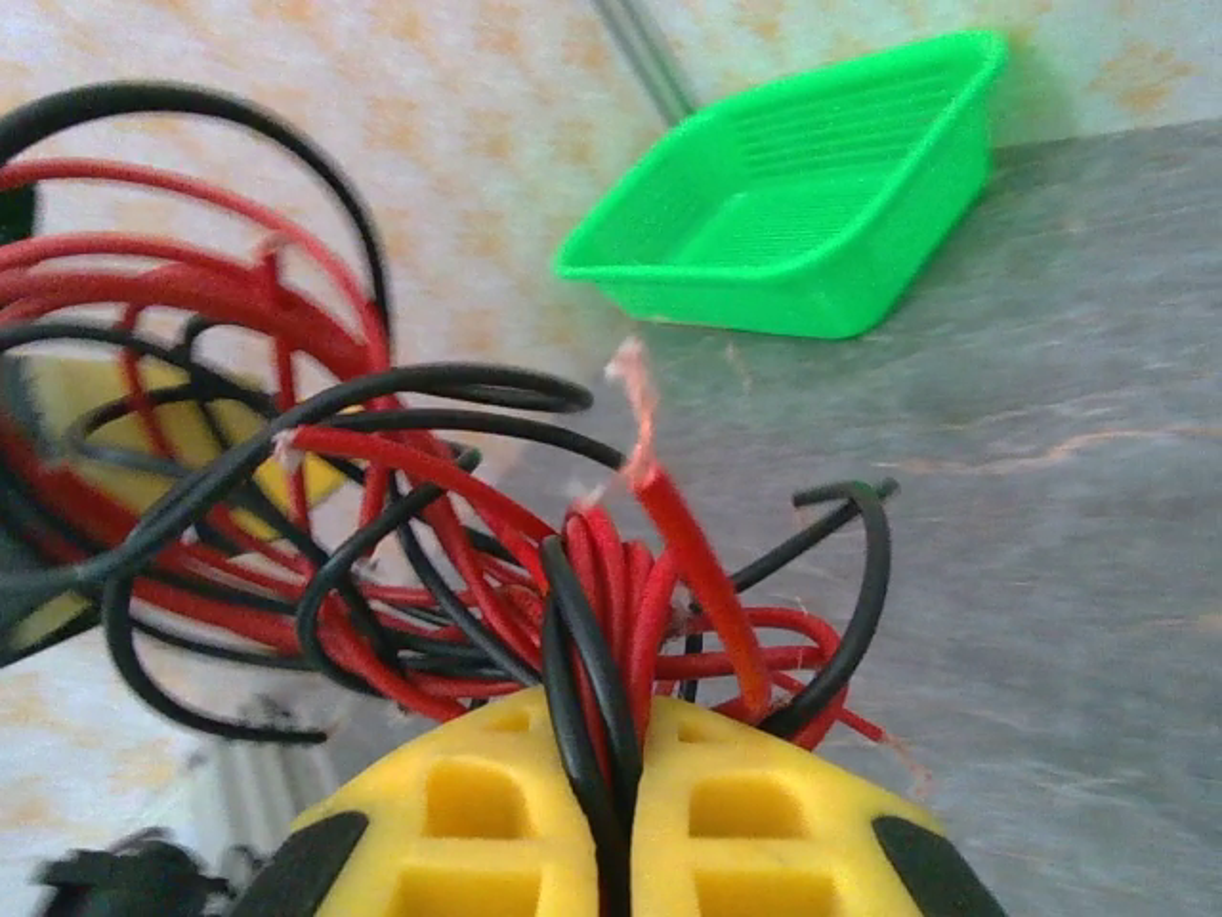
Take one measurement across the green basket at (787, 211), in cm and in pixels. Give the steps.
True size ≈ 35.3 cm
Edges: (563, 276), (987, 161)
Size in pixels = √((987 − 563)² + (276 − 161)²) = 439 px
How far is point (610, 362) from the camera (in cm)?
69.7
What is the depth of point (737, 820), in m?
0.072
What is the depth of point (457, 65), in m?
0.686
